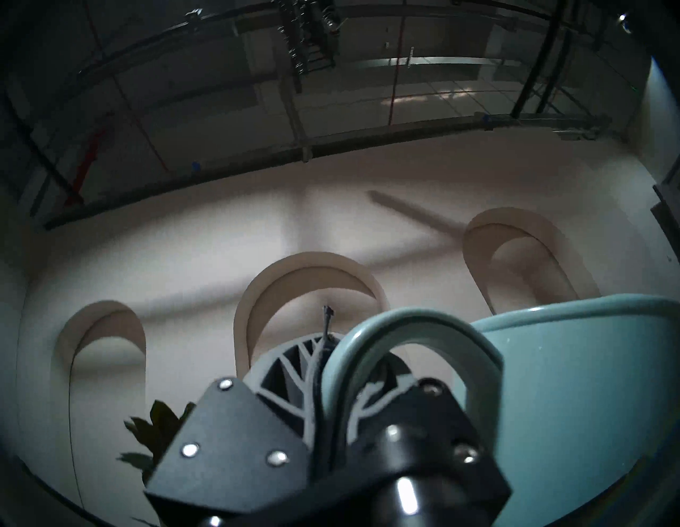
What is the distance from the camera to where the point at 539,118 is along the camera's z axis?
2.20m

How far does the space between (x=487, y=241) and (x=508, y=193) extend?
373 millimetres

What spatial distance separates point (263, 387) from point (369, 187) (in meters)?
1.76

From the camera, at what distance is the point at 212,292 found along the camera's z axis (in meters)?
1.37

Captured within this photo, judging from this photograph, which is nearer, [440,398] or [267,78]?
[440,398]

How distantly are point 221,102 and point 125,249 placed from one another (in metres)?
2.58

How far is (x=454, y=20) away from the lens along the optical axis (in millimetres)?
2740

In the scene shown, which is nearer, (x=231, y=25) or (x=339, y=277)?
(x=339, y=277)

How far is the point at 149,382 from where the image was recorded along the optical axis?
1.13 meters

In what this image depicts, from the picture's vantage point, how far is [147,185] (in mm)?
1765

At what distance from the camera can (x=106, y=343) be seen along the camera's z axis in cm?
139.5

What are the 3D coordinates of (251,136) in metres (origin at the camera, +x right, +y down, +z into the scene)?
(-1.169, -1.756, 3.471)

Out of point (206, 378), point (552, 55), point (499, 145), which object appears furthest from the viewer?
point (552, 55)

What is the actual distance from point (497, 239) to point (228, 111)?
3.54 m

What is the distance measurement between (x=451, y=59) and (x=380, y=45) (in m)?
1.10

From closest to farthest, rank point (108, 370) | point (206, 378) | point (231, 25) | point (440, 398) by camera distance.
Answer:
point (440, 398) < point (206, 378) < point (108, 370) < point (231, 25)

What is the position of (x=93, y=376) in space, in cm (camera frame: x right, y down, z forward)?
(-148.7, 70.3, 128.4)

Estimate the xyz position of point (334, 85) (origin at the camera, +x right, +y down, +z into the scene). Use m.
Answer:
(-0.002, -2.360, 3.255)

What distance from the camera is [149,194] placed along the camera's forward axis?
1.81 m

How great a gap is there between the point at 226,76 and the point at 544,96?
4130mm

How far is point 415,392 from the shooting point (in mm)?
77

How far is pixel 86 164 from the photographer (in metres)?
2.71

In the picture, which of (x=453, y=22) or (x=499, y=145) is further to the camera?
(x=453, y=22)
